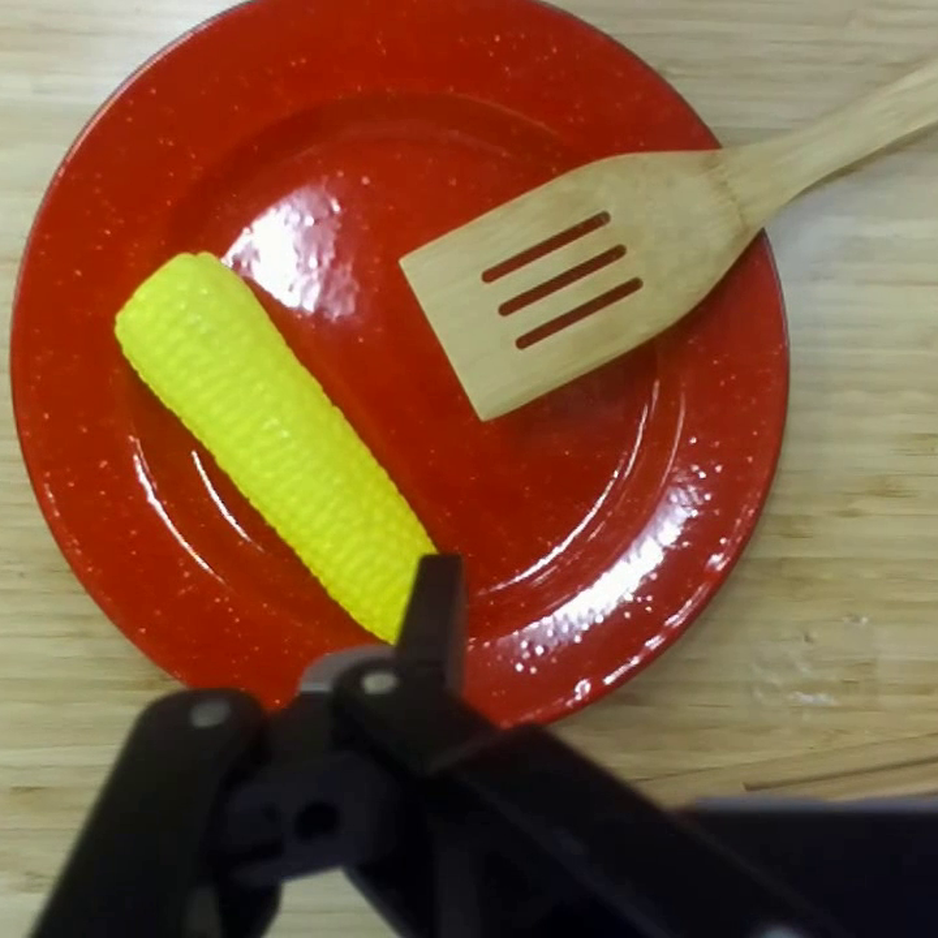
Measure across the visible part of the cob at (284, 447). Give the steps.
Real size ≈ 4.0 cm
Opposite edges: (237, 489), (333, 405)
Apparent size = √((333 - 237)² + (489 - 405)²) = 128 px
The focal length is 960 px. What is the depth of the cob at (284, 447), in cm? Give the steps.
Distance = focal length · real size / apparent size = 960 · 4.0 / 128 = 30.0 cm
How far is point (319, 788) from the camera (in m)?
0.112
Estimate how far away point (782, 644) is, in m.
0.350
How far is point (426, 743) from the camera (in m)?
0.103
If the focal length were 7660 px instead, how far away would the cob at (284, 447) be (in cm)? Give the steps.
Distance = focal length · real size / apparent size = 7660 · 4.0 / 128 = 239.4 cm
